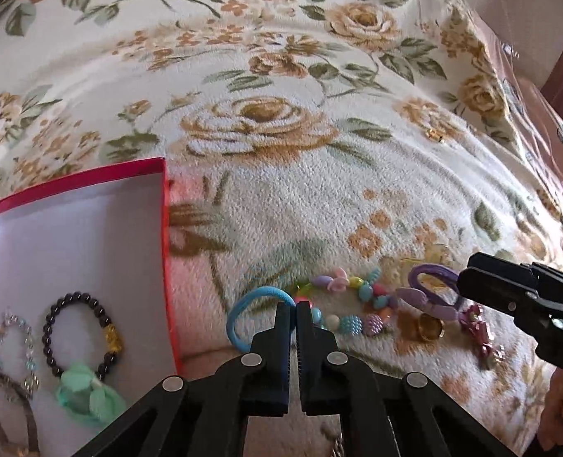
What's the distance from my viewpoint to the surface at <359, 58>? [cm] roughly 38.3 cm
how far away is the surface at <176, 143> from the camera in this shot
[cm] roughly 20.3 cm
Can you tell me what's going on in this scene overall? Black gripper fingers reach in over a cream cloth printed with flowers and leaves, where a blue loop, a purple loop and some colourful beaded pieces are lying. On the left is a container with a red rim and a pale interior, holding bracelets and a mint-green item. Another black part, with what looks like a bit of a hand below it, comes in from the right edge.
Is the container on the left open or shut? It is open, so you can see right into it.
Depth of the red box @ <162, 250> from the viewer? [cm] roughly 13.0 cm
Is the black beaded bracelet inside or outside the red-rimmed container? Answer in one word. Inside
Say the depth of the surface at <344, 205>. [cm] roughly 19.2 cm
